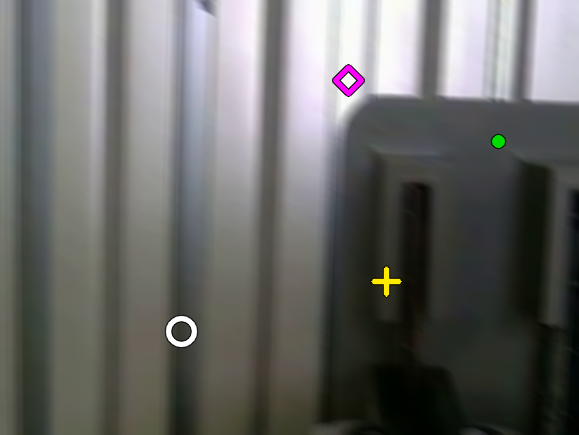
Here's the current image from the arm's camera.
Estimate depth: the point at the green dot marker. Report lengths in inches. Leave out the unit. 6.4
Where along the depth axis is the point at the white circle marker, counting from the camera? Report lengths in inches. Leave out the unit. 7.2
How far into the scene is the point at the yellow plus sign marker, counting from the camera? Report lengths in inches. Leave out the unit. 6.1
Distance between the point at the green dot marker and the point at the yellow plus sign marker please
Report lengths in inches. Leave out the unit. 1.7
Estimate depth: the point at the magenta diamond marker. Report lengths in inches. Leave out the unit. 6.7
